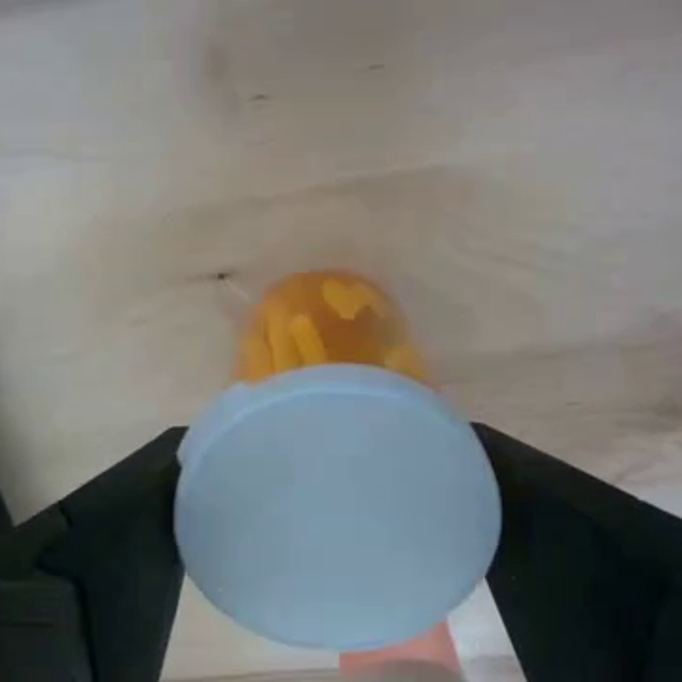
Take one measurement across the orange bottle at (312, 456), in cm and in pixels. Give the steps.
Real size ≈ 4.4 cm
Opposite edges: (206, 410), (497, 537)
Apparent size = √((497 − 206)² + (537 − 410)²) = 318 px
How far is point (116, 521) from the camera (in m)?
0.07
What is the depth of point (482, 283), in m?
0.14
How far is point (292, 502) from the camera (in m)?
0.08
